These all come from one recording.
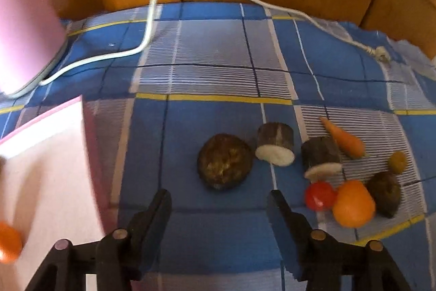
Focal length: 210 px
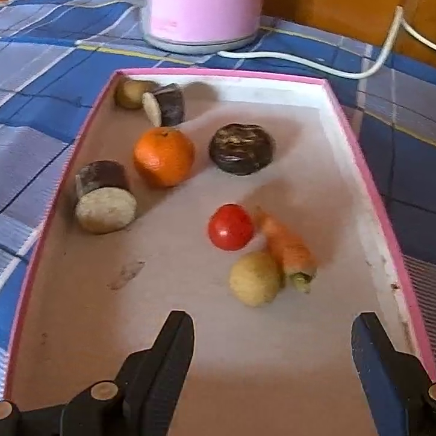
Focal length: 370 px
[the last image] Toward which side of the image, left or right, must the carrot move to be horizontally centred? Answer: left
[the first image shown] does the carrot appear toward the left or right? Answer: right
